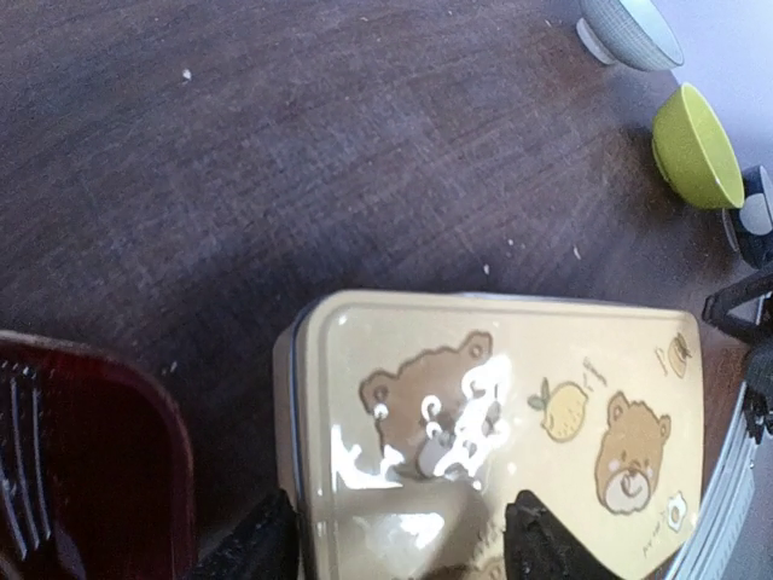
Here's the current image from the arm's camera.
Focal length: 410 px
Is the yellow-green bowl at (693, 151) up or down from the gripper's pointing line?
up

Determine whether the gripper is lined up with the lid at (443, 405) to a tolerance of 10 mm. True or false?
false

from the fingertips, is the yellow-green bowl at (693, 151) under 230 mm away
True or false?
false

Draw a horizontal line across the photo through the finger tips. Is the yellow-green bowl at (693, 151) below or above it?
above

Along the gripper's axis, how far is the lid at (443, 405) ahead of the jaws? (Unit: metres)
0.015

